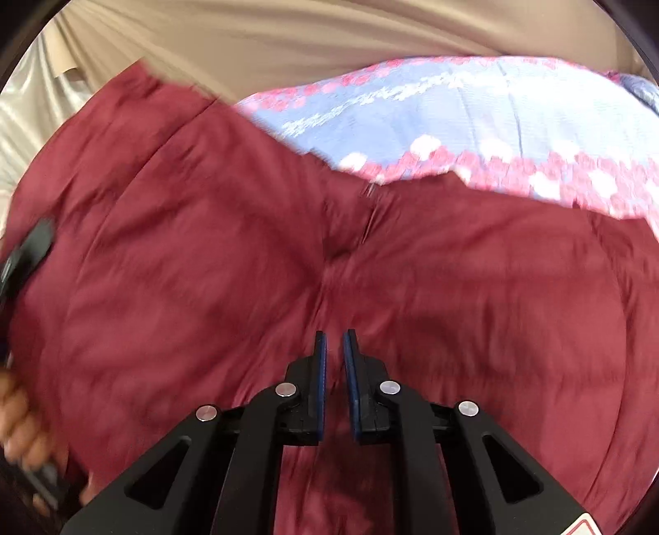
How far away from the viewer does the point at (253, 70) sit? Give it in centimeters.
Around 43.1 centimetres.
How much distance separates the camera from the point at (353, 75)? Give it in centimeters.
I'd say 42.8 centimetres.
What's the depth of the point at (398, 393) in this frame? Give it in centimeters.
I'd estimate 7.2 centimetres.
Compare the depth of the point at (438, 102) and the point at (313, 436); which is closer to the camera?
Going with the point at (313, 436).
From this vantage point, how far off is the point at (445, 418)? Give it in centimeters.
Looks like 6.6 centimetres.
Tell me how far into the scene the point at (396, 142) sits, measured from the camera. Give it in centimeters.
I'd estimate 31.1 centimetres.
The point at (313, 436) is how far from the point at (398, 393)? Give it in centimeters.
It's about 2.9 centimetres.
